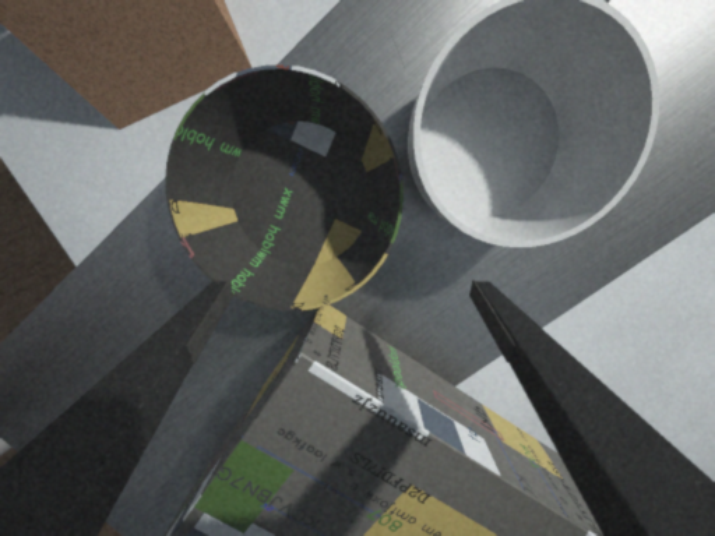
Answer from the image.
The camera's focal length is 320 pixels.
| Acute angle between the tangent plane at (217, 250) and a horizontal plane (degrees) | 71 deg |
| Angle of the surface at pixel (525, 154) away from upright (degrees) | 90 deg |
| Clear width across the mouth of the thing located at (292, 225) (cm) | 12 centimetres |
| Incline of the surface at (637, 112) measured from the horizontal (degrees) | 89 deg |
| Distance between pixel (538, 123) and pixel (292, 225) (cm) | 16 centimetres |
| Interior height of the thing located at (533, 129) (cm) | 5 centimetres |
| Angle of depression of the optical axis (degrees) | 76 deg |
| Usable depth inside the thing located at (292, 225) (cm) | 4 centimetres |
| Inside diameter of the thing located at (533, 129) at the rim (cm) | 10 centimetres |
